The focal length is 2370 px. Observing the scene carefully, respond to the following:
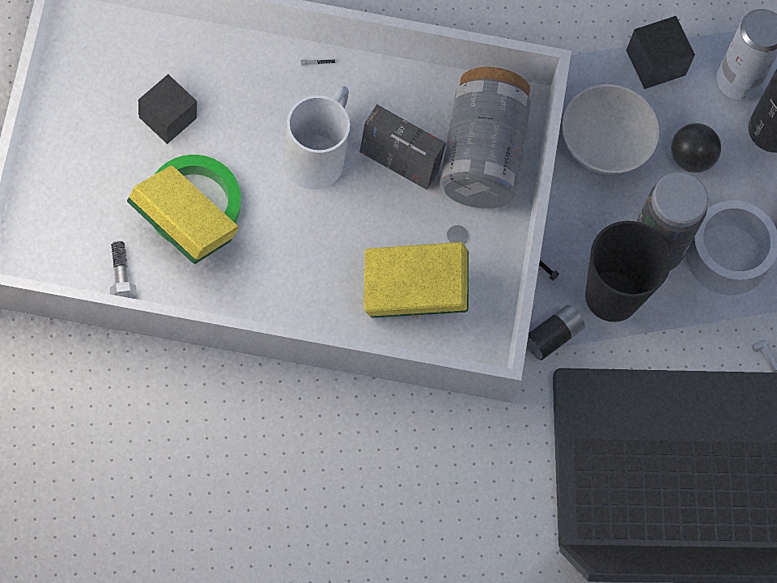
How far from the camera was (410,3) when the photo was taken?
9.049 ft

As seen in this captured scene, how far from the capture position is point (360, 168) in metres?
2.673

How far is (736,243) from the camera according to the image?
2683 millimetres

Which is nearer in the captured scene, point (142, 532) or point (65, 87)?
point (142, 532)

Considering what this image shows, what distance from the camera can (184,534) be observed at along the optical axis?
250.7 centimetres

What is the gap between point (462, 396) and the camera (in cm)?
258.9

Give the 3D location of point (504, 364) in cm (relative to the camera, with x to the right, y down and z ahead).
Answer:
(12.8, 8.0, 260.3)

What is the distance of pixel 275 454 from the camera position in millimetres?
2547

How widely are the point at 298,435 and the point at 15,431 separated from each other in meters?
0.302

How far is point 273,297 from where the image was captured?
2.608 m

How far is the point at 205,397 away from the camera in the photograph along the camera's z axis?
8.411 ft

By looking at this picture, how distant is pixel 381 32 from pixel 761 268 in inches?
19.74

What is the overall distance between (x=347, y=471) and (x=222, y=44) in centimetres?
52.6

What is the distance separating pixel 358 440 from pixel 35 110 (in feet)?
1.727

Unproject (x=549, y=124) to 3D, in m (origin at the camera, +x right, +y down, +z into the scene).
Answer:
(0.180, -0.186, 2.634)
